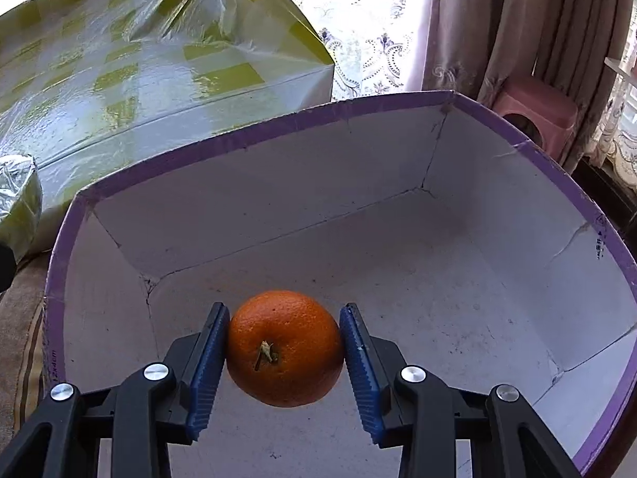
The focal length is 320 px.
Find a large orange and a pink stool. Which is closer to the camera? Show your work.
Large orange: at (282, 344), depth ≈ 9.8 cm
Pink stool: at (527, 103), depth ≈ 73.2 cm
Depths: 9.8 < 73.2
Closer to the camera: large orange
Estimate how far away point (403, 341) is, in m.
0.220
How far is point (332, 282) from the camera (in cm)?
25.6
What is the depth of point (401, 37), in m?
0.869
